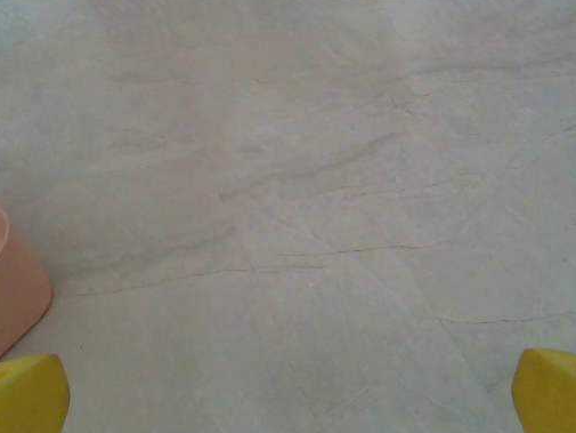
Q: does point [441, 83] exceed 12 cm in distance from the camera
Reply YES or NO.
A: YES.
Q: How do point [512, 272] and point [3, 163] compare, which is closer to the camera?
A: point [512, 272]
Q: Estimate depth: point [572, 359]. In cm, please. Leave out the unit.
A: 8.4
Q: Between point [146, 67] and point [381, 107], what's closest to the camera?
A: point [381, 107]
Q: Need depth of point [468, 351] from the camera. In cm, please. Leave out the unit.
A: 16.0
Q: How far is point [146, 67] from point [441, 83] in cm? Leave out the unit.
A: 19.2
